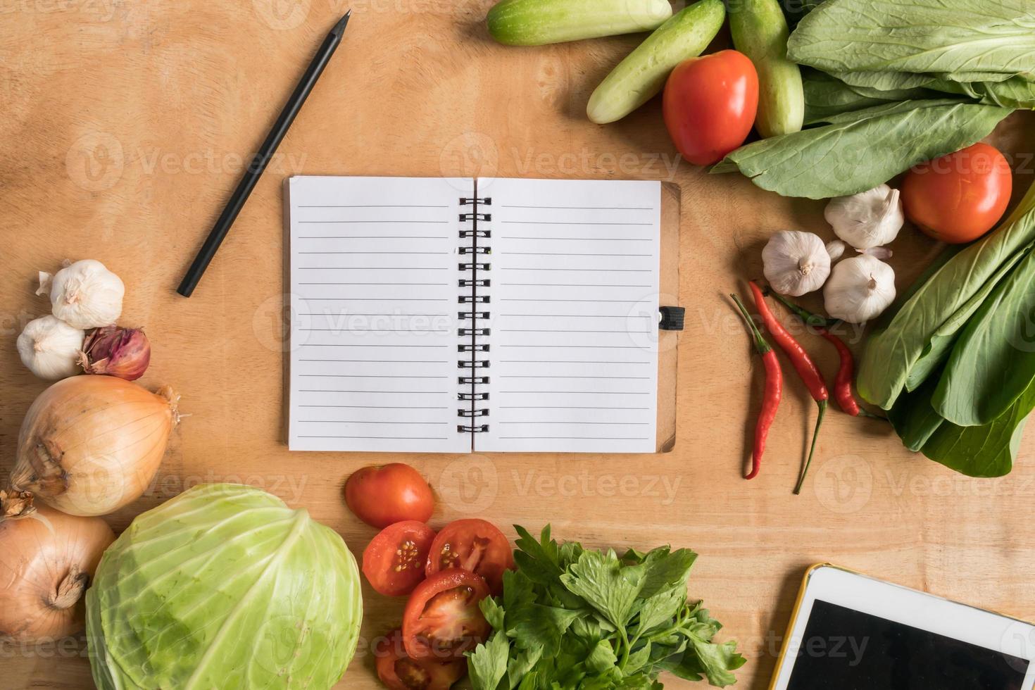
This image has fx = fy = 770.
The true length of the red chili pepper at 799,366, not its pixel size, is 4.6 inches.
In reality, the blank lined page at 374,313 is 3.5 inches wide.
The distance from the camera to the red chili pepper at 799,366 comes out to 16.5 inches.
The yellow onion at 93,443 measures 2.7 inches across.
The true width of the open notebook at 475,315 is 7.8 inches.
